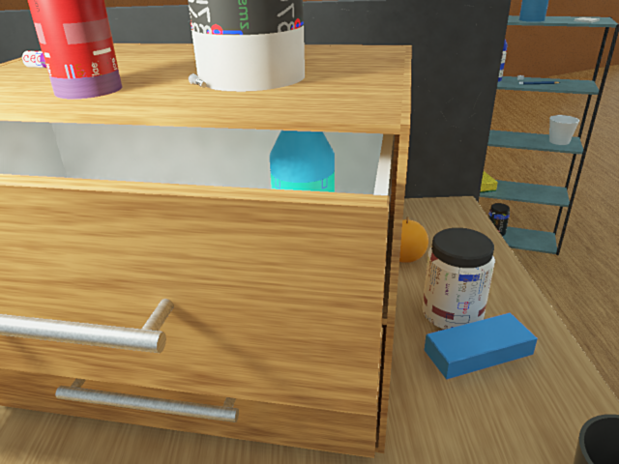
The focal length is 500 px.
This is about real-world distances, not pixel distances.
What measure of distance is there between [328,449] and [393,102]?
305mm

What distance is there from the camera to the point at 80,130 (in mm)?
540

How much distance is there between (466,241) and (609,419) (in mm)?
252

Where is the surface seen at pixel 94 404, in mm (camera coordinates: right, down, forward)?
(-205, 164, 479)

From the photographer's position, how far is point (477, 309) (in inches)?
22.72

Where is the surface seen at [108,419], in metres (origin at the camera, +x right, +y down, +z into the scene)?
(-0.194, 0.181, 0.486)

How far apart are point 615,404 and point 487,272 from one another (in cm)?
17.5

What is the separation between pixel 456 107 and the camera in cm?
82.2

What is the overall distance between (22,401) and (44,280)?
0.279 m

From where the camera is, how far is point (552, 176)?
246.5 cm

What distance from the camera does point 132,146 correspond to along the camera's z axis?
53.9 cm

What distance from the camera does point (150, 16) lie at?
0.739 meters

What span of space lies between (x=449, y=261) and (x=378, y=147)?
15.6cm

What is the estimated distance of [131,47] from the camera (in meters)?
0.555

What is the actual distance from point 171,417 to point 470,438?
0.280m

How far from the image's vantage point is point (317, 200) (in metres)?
0.237

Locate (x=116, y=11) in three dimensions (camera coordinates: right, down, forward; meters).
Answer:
(-0.282, -0.323, 0.733)

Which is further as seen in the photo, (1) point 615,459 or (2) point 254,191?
(1) point 615,459

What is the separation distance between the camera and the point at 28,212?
26.9cm

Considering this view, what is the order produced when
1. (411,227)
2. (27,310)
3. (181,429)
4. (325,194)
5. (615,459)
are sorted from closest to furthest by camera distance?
1. (325,194)
2. (27,310)
3. (615,459)
4. (181,429)
5. (411,227)

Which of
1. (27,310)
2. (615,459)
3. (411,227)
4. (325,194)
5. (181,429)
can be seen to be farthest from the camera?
(411,227)

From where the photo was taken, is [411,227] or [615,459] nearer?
[615,459]
